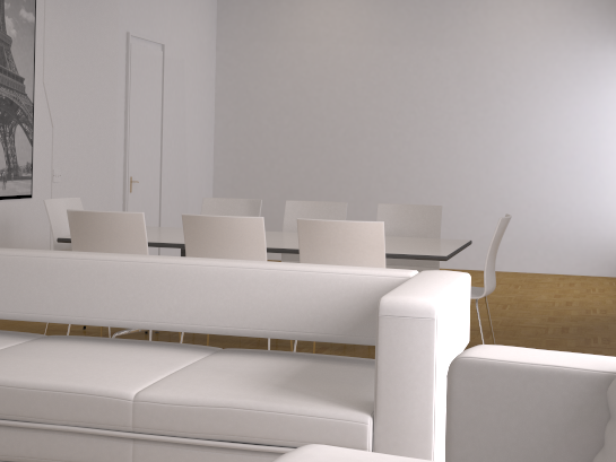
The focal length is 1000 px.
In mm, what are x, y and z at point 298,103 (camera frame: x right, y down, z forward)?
(-108, -1534, 11957)

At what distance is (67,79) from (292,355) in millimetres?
5440

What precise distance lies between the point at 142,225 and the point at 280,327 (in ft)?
7.14

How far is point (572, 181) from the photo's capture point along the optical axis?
1115cm

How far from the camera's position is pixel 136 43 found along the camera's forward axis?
10.1 meters

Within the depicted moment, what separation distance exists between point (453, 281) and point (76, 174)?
235 inches

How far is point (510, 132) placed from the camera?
11308 millimetres

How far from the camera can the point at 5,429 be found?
10.7 ft

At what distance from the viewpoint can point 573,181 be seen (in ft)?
36.6

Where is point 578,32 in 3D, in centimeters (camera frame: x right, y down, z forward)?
(302, -222, 1103)

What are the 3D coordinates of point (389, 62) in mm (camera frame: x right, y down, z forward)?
(954, -1974, 11631)

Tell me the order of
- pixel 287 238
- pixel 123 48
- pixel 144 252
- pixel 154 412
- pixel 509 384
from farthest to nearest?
pixel 123 48 → pixel 287 238 → pixel 144 252 → pixel 154 412 → pixel 509 384

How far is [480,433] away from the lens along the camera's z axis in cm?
215

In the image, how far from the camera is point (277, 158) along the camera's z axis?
12080 mm

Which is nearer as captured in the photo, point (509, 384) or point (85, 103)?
point (509, 384)

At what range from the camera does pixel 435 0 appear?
37.5 feet

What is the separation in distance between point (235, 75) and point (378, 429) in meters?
9.60

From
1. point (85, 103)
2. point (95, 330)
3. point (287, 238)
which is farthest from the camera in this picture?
point (85, 103)

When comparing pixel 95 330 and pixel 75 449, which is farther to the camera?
pixel 95 330

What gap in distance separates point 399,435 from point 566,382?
0.94 metres

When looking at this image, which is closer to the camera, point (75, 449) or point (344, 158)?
point (75, 449)

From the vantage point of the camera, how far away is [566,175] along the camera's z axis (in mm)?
11167

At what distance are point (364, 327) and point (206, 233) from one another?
2110 mm
